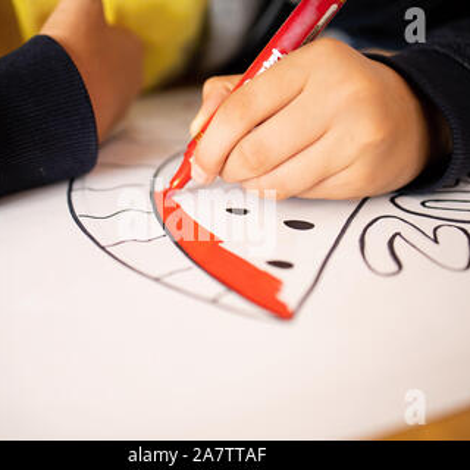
Depth reading at the knit sleeve cuff @ (x=35, y=116) (inches)? Answer in a sentence. The knit sleeve cuff @ (x=35, y=116) sits 11.8 inches from the camera.
Quick one: depth of point (x=3, y=124) (inches)? Answer in a sentence. The photo places point (x=3, y=124) at a depth of 11.4 inches.
Which has the larger depth value, point (x=58, y=68) or point (x=219, y=329)? Answer in a sentence. When point (x=58, y=68) and point (x=219, y=329) are compared by camera distance, the farther is point (x=58, y=68).
Using depth, how far is the knit sleeve cuff @ (x=35, y=116) from point (x=3, y=124) (inches)? Answer in a sentence. A straight line from the knit sleeve cuff @ (x=35, y=116) to point (x=3, y=124) would be 0.7 inches long.
What's the length of the vector from point (x=219, y=329) to point (x=409, y=366) (inches)? Answer in a sentence. The direct distance between point (x=219, y=329) and point (x=409, y=366) works out to 2.6 inches.
what is distance of point (x=409, y=366) to the camera
[inches] Answer in a sentence. The camera sees point (x=409, y=366) at a depth of 8.5 inches.
